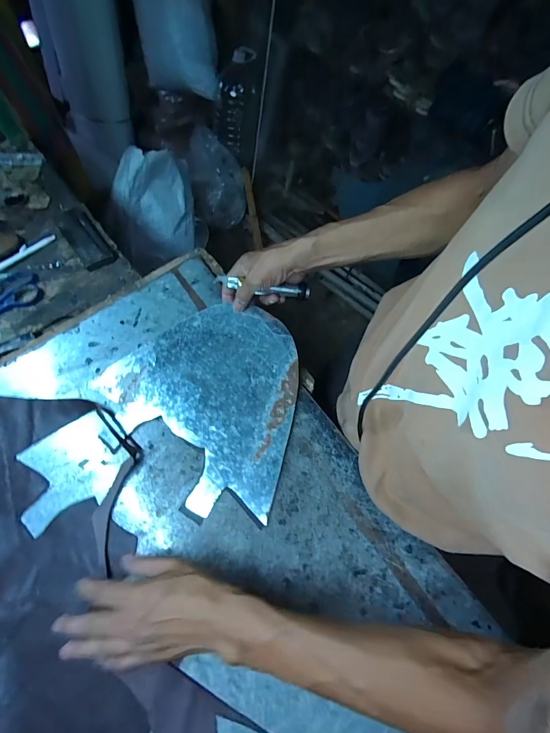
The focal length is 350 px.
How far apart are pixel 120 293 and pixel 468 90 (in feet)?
4.139

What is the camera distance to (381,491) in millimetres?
417

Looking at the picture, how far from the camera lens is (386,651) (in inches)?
11.36

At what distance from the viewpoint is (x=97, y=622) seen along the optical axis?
1.061 feet

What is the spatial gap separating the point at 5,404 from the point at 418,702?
1.870 feet

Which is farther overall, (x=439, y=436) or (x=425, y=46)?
(x=425, y=46)

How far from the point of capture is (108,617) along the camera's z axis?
32.3 centimetres

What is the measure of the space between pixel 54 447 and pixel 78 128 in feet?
6.484

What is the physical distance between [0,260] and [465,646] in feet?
2.694

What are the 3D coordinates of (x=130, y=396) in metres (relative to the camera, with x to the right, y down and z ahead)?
(-0.203, 0.043, 0.499)

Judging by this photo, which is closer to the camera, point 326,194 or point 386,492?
point 386,492

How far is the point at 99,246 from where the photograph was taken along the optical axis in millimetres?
635

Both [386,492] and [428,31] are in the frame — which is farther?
[428,31]

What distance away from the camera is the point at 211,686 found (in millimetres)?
383

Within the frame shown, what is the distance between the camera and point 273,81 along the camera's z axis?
1.480 metres

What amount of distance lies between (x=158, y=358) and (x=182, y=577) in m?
0.289

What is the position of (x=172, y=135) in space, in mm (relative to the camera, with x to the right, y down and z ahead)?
(-526, -1193, 1827)

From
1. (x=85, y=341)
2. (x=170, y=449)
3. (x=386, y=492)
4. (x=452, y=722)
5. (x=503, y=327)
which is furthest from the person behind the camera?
(x=85, y=341)

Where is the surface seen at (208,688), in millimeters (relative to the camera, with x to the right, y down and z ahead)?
(-71, 347, 382)

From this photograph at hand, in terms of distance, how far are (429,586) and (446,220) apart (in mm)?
431

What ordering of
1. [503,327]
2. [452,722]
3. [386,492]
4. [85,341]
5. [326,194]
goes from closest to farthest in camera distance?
1. [503,327]
2. [452,722]
3. [386,492]
4. [85,341]
5. [326,194]

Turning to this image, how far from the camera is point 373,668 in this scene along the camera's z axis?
28.1 centimetres

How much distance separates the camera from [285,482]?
1.555ft
